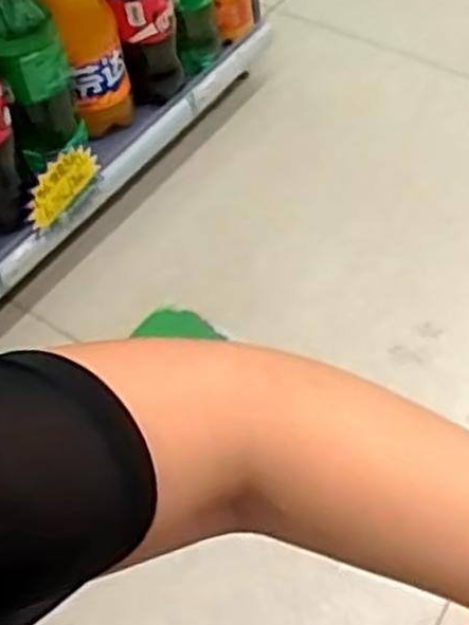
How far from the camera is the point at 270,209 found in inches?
56.10

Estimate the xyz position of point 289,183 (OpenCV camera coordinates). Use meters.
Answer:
(0.095, -0.223, 1.438)

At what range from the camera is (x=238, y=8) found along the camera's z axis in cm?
133.6

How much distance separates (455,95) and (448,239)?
34.6 cm

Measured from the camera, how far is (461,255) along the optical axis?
125.4cm

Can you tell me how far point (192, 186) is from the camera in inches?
56.20

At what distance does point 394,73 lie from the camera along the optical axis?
1.514 m

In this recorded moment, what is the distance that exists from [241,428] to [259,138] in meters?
1.235

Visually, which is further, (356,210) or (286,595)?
(356,210)

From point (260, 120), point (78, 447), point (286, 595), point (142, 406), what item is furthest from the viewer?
point (260, 120)

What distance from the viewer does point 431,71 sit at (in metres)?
1.502

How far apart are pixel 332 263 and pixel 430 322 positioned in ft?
0.621

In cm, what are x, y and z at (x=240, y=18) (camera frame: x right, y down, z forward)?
(1.0, -48.7, 136.1)

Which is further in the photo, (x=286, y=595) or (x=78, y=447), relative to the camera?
(x=286, y=595)

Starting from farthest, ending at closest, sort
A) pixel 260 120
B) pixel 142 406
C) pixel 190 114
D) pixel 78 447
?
1. pixel 260 120
2. pixel 190 114
3. pixel 142 406
4. pixel 78 447

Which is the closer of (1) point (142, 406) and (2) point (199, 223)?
(1) point (142, 406)

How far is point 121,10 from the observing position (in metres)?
1.174

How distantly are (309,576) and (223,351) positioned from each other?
2.379 feet

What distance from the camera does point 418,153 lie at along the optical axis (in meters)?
1.420

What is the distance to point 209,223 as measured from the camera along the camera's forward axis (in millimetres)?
1418

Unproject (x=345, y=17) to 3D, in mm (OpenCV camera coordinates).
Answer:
(242, -644, 1785)

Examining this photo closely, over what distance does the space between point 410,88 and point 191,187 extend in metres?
0.442

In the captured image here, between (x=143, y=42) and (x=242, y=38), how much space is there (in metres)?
0.237
